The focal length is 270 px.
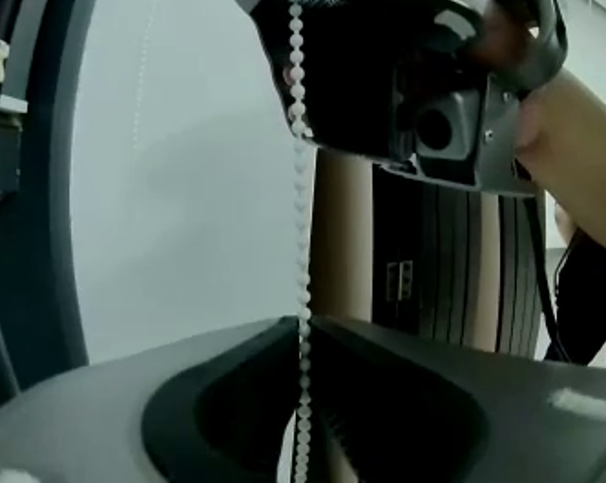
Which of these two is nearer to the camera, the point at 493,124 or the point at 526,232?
the point at 493,124

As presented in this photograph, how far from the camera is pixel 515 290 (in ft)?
1.658

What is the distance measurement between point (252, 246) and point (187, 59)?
189 millimetres

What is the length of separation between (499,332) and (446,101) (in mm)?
610

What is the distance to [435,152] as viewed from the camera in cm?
12.7

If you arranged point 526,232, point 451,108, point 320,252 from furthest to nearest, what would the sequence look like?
point 526,232 > point 320,252 > point 451,108

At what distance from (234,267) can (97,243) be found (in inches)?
5.53

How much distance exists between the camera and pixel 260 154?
0.779ft

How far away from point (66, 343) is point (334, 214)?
328 mm

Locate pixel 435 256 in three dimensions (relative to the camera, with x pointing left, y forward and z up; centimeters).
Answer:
(-22.9, 45.9, -3.0)

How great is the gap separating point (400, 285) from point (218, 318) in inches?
8.64

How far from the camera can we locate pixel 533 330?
21.44 inches

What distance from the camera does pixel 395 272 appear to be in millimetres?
338

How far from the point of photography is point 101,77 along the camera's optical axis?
198 millimetres

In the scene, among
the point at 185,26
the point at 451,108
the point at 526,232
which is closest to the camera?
the point at 451,108

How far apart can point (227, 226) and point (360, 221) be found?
0.154m

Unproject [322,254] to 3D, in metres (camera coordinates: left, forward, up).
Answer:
(-0.023, 0.326, -0.015)

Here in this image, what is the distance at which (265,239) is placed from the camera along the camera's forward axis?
0.258 m

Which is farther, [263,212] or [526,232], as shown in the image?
[526,232]

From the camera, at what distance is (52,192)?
19.8 cm

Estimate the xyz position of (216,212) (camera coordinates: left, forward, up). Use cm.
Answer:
(7.9, 24.4, 2.5)

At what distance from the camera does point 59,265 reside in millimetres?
220

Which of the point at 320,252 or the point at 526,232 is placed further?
the point at 526,232
